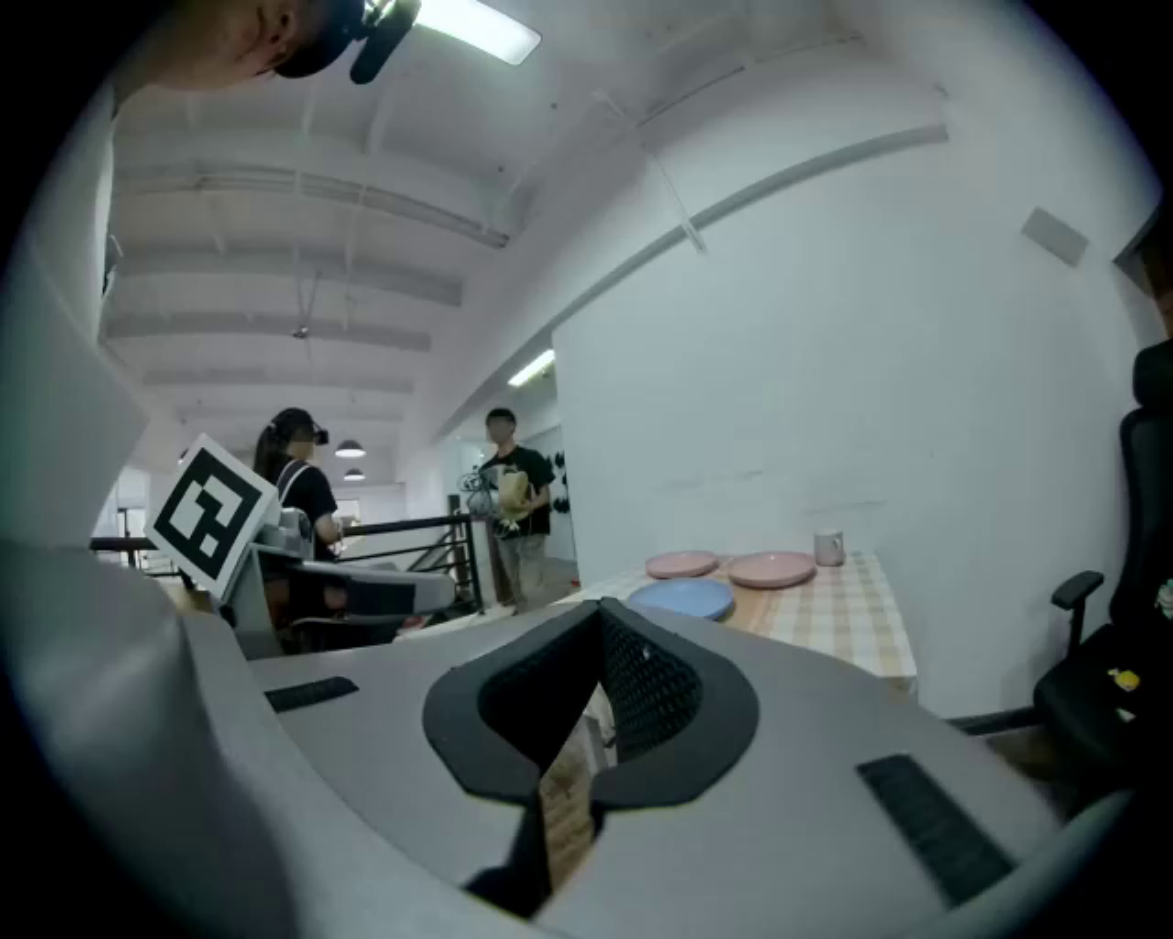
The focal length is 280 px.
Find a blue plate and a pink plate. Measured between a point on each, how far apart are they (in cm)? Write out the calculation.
Blue plate: at (693, 598), depth ~ 61.2 cm
Pink plate: at (669, 565), depth ~ 94.7 cm
Gap in the image plane ~ 4.9 cm
Depth gap = 94.7 - 61.2 = 33.5 cm
Total distance = sqrt(gap in the image plane**2 + depth gap**2) = sqrt(4.9**2 + 33.5**2) = 33.9 cm
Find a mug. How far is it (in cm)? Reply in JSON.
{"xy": [829, 543], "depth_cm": 60.3}
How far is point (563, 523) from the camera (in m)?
3.99
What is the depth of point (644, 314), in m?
1.19
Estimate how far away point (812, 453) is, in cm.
74.6
